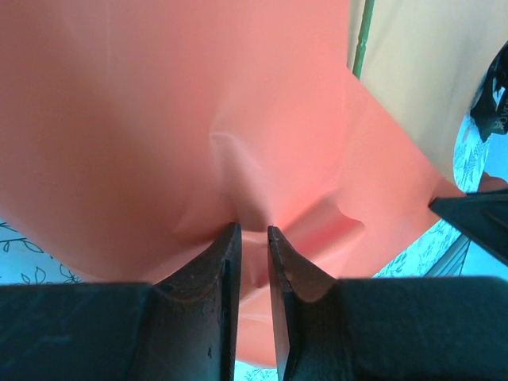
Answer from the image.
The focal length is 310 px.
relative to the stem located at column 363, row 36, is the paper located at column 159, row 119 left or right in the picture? Left
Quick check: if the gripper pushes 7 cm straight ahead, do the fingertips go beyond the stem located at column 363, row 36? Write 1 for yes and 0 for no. 0
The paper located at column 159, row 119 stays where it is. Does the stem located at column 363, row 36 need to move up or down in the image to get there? Down
